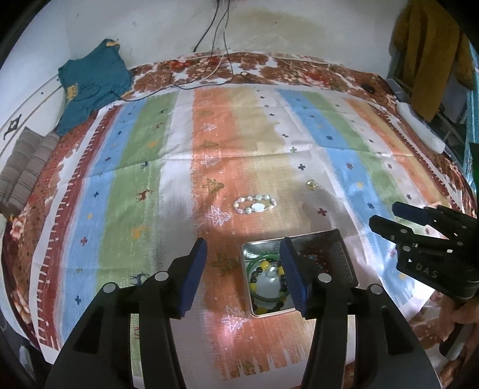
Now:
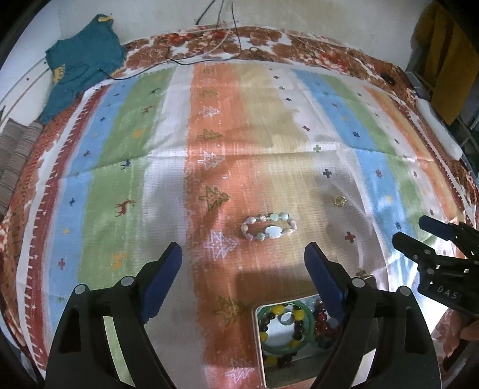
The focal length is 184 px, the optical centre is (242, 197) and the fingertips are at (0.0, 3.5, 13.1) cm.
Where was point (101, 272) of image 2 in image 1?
[122, 242]
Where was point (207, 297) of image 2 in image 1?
[208, 253]
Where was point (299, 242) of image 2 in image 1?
[279, 215]
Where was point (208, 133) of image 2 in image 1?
[208, 143]
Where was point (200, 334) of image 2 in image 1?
[201, 282]
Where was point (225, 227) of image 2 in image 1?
[222, 205]
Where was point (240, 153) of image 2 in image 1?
[232, 156]
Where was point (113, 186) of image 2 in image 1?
[133, 181]
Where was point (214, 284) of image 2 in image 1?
[213, 243]
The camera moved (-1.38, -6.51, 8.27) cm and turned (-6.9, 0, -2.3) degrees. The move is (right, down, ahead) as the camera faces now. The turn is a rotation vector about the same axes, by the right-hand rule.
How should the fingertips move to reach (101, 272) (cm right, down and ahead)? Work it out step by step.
Same point in image 1: (122, 242)
Lens distortion: too large to triangulate
Estimated depth ≈ 18.1 cm
Right of the camera ≈ -19.2 cm
Down from the camera ≈ 10.2 cm
From the fingertips = (right, down, depth) - fingertips = (-19.2, 10.2, 18.1) - (0.0, 3.5, 13.1) = (-19.2, 6.7, 5.0) cm
Is that point where the fingertips would close? no
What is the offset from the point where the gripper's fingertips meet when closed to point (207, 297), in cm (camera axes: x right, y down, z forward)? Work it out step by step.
Same point in image 1: (208, 253)
Lens distortion: too large to triangulate
Estimated depth ≈ 18.6 cm
Right of the camera ≈ -4.0 cm
Down from the camera ≈ 11.5 cm
From the fingertips = (right, down, depth) - fingertips = (-4.0, 11.5, 18.6) - (0.0, 3.5, 13.1) = (-4.0, 8.0, 5.5) cm
Is that point where the fingertips would close? no
